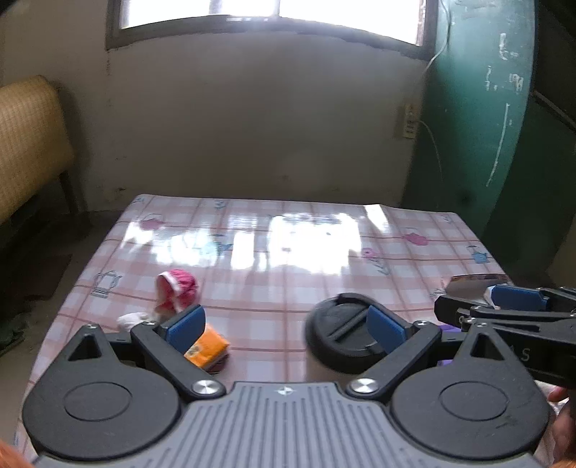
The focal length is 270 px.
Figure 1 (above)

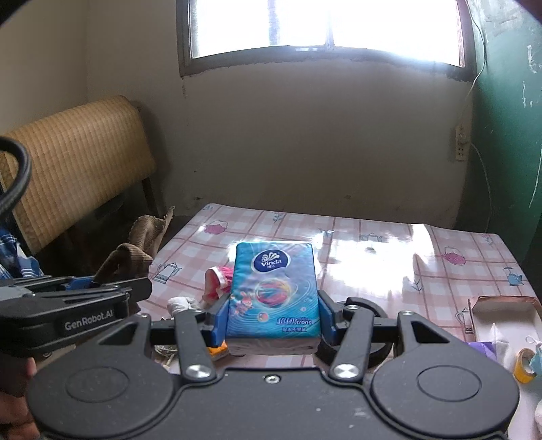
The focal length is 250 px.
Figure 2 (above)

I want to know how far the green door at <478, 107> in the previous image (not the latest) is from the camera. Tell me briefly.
Maybe 0.660 m.
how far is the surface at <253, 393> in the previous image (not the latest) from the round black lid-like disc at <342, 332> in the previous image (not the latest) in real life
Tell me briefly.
Best guess: 0.171 m.
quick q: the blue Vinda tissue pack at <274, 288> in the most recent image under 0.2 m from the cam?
yep
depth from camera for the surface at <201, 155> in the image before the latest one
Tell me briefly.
Depth: 1.049 m.
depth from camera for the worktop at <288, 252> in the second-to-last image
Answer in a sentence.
It's 0.475 m away.
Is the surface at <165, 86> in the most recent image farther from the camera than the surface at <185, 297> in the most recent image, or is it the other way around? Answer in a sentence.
I'd go with the surface at <165, 86> in the most recent image.
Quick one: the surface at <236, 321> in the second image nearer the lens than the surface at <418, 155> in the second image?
yep
